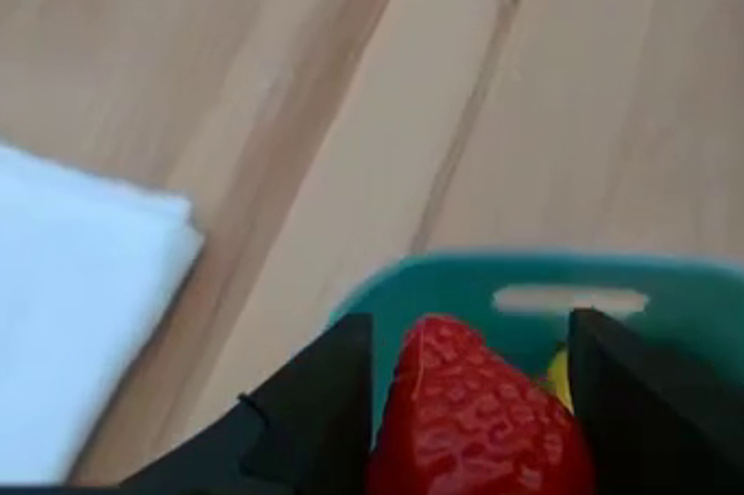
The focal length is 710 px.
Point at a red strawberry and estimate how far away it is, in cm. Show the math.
Pixel: (478, 456)
Endpoints: (378, 440), (581, 440)
Apparent span = 581 - 378 = 203 px
True span ≈ 2.5 cm
Distance from the camera = focal length * true span / apparent span = 710 * 2.5 / 203 = 8.7 cm
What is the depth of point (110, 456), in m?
0.20
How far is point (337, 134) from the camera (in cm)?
23.8
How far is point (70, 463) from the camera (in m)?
0.19
